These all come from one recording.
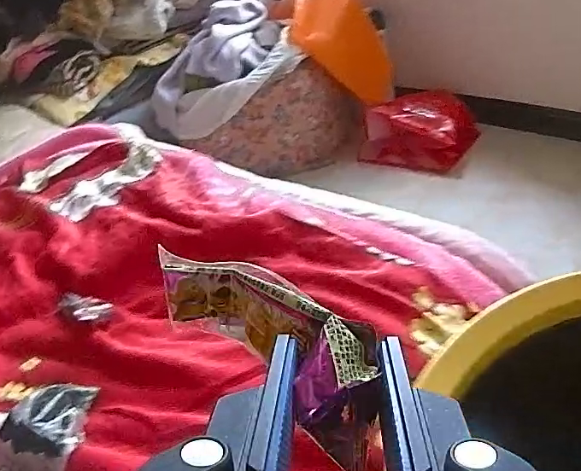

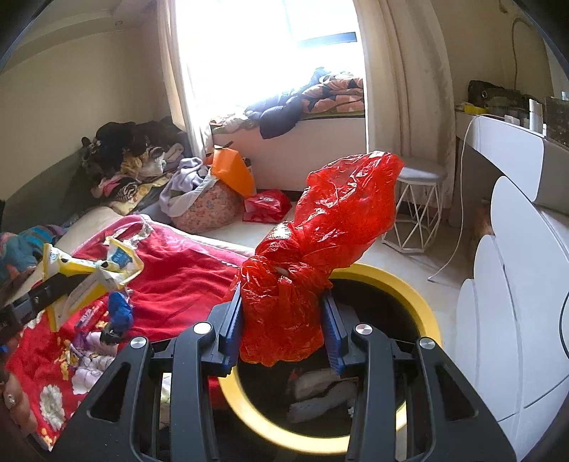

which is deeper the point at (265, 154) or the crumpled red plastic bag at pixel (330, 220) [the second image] point at (265, 154)
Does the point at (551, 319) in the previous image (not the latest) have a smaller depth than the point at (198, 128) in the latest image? yes
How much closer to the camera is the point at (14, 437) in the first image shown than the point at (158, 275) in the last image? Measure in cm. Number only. 12.1
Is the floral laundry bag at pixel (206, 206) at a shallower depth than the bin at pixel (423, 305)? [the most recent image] no
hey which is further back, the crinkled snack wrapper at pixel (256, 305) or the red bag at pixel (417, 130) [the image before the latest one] red bag
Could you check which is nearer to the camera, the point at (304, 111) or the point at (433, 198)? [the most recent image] point at (433, 198)
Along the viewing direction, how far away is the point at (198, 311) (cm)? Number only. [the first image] 15.0
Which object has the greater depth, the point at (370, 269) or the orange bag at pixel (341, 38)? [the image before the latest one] orange bag at pixel (341, 38)
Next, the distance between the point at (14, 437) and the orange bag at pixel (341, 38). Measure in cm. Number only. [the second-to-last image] 144.5
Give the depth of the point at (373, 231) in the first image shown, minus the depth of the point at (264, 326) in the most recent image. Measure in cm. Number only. 31.4
